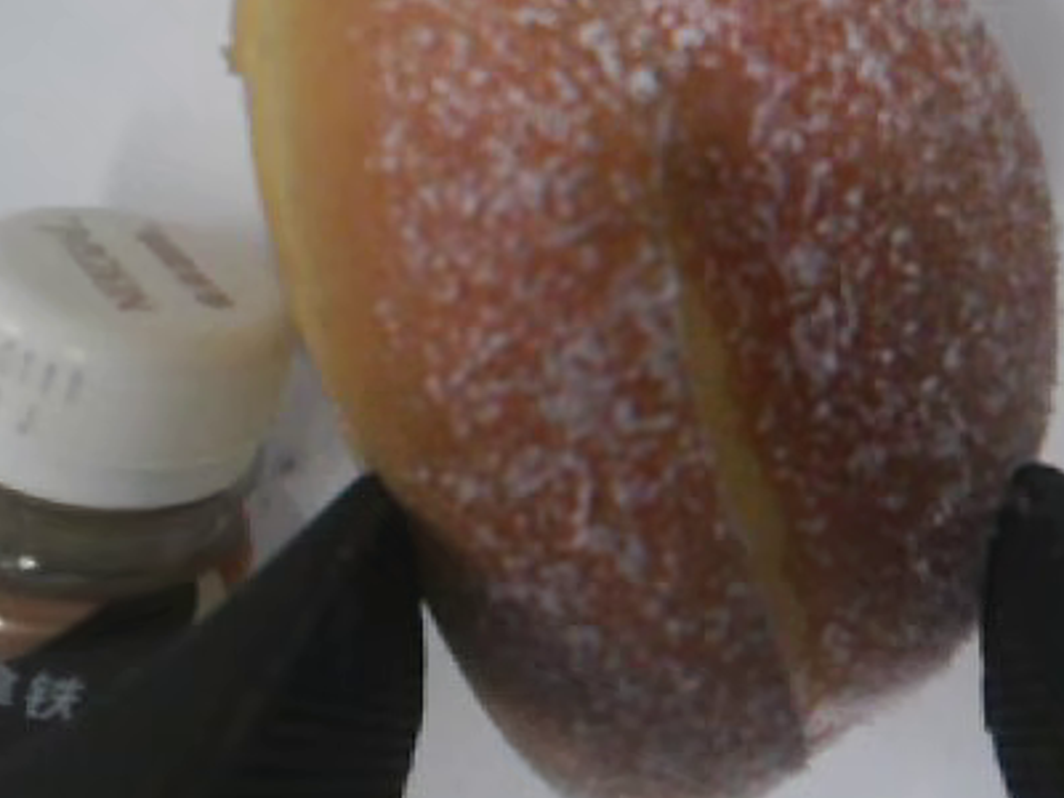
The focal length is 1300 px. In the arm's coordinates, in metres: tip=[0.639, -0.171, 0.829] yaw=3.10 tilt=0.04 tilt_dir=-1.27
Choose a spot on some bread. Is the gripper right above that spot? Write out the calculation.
Bread: at (647, 158)
Going straight down, the gripper lands at: (697, 507)
Gap right in the image ≈ -0.004 m
Gap up in the image ≈ 0.040 m
Image right, in the arm's axes = (cos(yaw), sin(yaw)) = (cos(3.10), sin(3.10)) = (-0.999, 0.042)
Image up, in the arm's axes = (-sin(yaw), cos(yaw)) = (-0.042, -0.999)
Move = gap right × image right + gap up × image up = -0.004 × (-0.999, 0.042) + 0.040 × (-0.042, -0.999) = (0.002, -0.040) m
New position = tip + move = (0.639, -0.171) + (0.002, -0.040) = (0.641, -0.211) m
Distance to move = √(0.002² + (-0.040)²) = 0.040 m
Lined up (within 0.02 m)? 0.040 ≥ 0.02, so no
